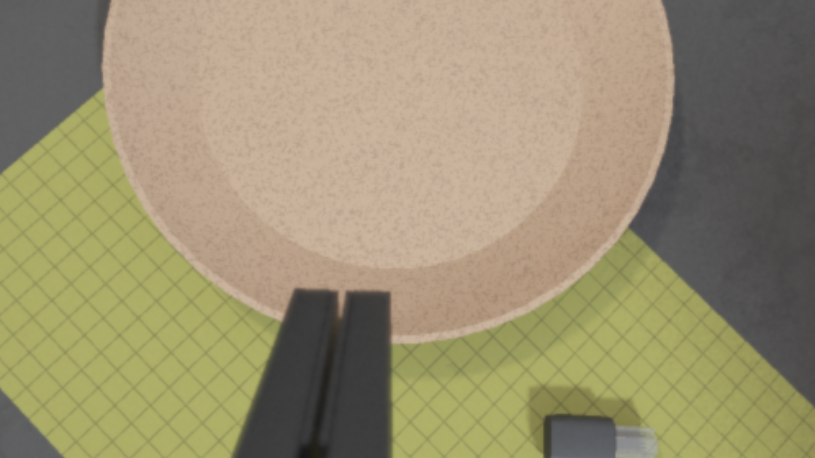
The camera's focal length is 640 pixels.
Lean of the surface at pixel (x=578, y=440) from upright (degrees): 90°
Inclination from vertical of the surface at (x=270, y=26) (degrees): 90°
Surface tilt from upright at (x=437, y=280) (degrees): 55°
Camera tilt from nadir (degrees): 11°
